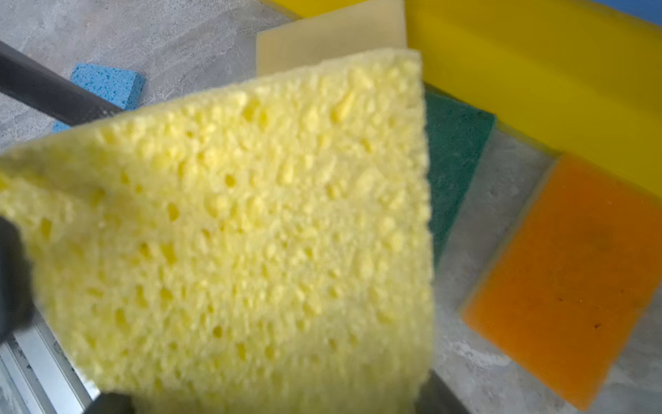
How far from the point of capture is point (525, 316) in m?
0.24

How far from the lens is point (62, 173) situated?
0.05 m

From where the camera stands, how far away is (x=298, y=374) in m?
0.07

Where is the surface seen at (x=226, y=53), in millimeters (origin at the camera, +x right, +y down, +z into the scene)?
(-94, -128, 306)

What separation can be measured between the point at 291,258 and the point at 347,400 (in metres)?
0.03

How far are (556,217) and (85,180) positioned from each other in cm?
25.5

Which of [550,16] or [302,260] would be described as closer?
[302,260]

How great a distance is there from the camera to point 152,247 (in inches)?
2.42

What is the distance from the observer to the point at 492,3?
10.60 inches

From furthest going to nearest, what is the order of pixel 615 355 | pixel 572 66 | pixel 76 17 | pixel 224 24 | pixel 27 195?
pixel 76 17, pixel 224 24, pixel 572 66, pixel 615 355, pixel 27 195

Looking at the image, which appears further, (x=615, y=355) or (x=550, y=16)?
(x=550, y=16)

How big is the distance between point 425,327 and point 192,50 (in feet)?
1.04

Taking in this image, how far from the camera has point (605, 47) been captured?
0.26 m

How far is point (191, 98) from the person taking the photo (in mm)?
56

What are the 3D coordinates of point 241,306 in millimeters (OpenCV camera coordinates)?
(-17, 17, 69)

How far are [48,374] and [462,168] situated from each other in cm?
35.2

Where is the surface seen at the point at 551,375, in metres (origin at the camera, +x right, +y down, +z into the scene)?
(0.116, 0.083, 0.233)

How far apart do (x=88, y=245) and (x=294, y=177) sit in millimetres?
37

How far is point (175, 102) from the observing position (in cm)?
5.6

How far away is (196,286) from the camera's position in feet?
0.22

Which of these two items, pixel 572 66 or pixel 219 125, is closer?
pixel 219 125

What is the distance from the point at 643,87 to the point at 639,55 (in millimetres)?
20

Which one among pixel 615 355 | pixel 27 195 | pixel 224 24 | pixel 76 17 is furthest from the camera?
pixel 76 17
